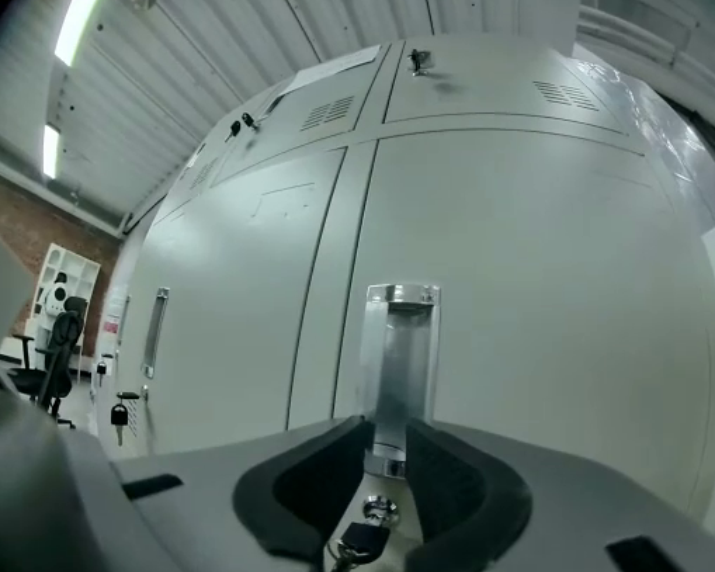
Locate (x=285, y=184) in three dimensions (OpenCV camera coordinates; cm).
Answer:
(-7.4, -10.3, 20.7)

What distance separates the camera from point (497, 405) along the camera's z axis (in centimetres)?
7.8

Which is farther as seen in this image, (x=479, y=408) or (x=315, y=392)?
(x=315, y=392)

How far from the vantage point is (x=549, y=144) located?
0.116 meters

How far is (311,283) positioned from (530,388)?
144 mm

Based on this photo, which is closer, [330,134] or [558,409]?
[558,409]

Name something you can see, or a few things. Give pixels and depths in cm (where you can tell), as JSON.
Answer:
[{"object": "chrome handle", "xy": [402, 357], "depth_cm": 11.0}, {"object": "key", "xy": [358, 537]}]

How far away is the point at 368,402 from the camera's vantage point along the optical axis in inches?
4.24

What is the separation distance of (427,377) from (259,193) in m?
0.244

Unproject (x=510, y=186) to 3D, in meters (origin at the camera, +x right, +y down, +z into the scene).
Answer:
(0.100, -0.070, 0.116)

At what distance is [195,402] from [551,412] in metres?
0.264

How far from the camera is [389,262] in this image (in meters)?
0.129

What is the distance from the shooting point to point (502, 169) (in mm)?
123

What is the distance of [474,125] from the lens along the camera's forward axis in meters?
0.149

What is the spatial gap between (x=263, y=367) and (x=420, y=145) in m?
0.211

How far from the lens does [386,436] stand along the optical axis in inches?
3.95

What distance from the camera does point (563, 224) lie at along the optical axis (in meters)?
0.094

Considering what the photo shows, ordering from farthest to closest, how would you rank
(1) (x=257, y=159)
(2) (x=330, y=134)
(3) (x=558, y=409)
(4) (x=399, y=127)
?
(1) (x=257, y=159) → (2) (x=330, y=134) → (4) (x=399, y=127) → (3) (x=558, y=409)
